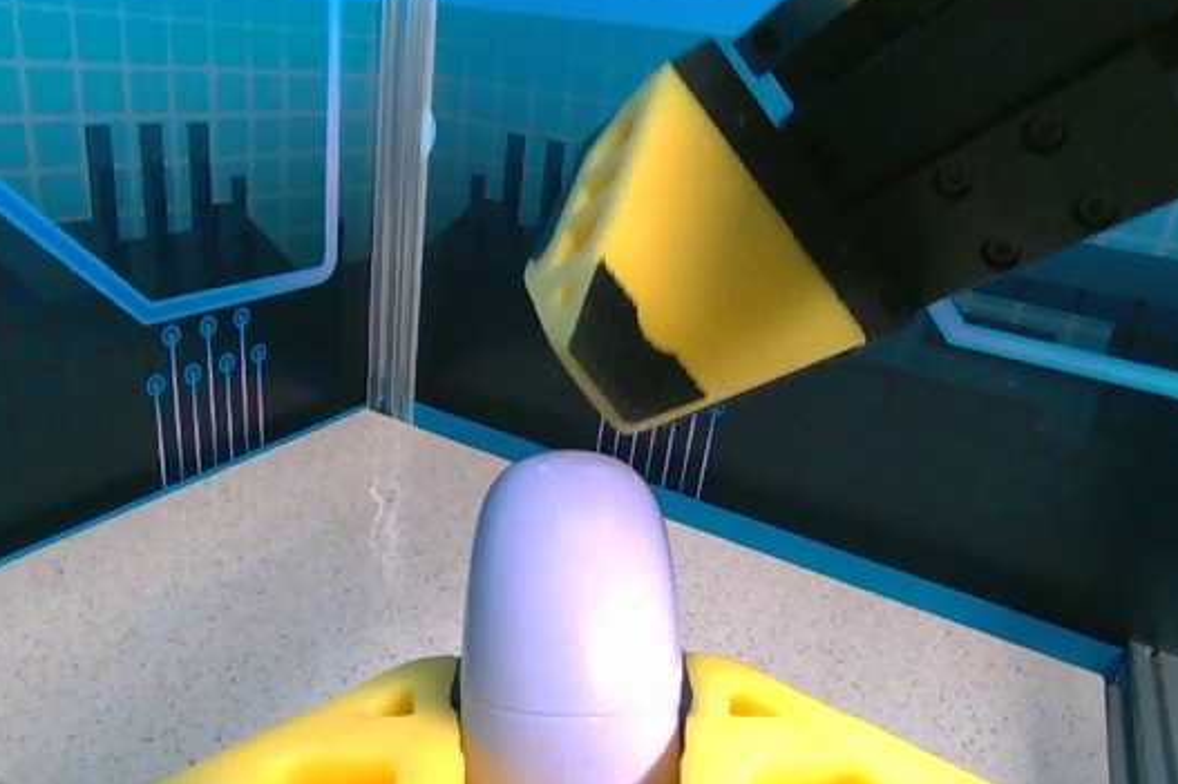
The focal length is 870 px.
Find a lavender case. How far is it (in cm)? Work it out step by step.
Pixel: (566, 599)
Endpoints: (461, 691), (687, 691)
Span in the image = 687 − 461 = 226 px
True span ≈ 1.9 cm
Distance from the camera = focal length × true span / span in the image = 870 × 1.9 / 226 = 7.3 cm
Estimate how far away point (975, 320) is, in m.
0.67
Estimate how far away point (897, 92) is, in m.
0.14
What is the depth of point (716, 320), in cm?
12.4
